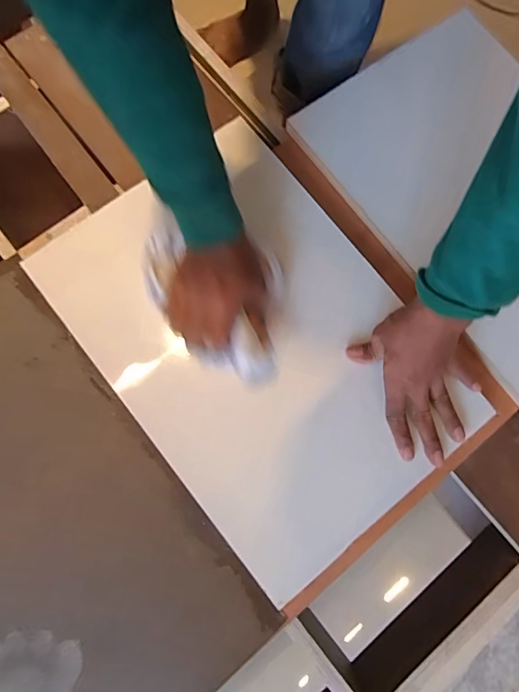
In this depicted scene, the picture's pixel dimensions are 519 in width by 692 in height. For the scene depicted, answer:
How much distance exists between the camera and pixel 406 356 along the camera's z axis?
42.9 cm

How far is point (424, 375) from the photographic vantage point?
434 millimetres

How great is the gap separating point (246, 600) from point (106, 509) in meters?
0.190

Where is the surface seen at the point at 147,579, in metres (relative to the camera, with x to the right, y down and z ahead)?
(-0.123, 0.258, 0.471)

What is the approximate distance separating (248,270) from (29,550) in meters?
0.391

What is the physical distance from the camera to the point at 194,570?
47.5 centimetres

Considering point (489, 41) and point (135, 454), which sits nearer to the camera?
point (135, 454)

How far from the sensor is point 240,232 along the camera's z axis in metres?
0.462

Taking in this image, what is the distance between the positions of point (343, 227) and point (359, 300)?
0.336ft

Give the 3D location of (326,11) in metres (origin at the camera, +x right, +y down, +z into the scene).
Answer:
(0.086, -0.420, 0.531)

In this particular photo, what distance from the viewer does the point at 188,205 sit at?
16.68 inches

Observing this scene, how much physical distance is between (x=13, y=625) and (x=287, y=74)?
2.887 ft

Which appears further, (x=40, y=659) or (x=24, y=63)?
(x=24, y=63)

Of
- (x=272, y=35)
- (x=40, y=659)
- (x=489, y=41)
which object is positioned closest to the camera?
(x=40, y=659)

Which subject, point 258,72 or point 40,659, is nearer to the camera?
point 40,659

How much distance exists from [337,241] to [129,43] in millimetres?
313

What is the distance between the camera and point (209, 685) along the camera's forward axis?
1.436 feet

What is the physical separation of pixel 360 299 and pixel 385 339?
9.6 centimetres

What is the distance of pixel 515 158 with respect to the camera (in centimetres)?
24.9

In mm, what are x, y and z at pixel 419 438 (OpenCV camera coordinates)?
(183, 105, 470)

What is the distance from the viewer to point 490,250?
11.67 inches

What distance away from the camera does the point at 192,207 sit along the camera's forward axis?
423 mm

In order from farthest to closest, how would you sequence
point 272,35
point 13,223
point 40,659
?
point 272,35 → point 13,223 → point 40,659
